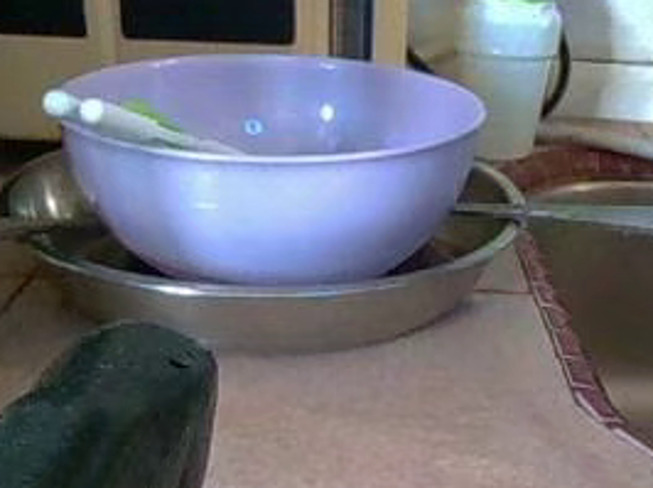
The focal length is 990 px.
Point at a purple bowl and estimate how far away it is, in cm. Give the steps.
Position in the image: (271, 165)
Opposite edges: (67, 170), (470, 170)
Apparent span = 470 − 67 = 403 px
Real span ≈ 12.5 cm
Distance from the camera = focal length × real span ÷ apparent span = 990 × 12.5 ÷ 403 = 30.7 cm
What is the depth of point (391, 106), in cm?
37.9
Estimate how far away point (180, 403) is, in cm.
9.0
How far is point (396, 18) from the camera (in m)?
0.419
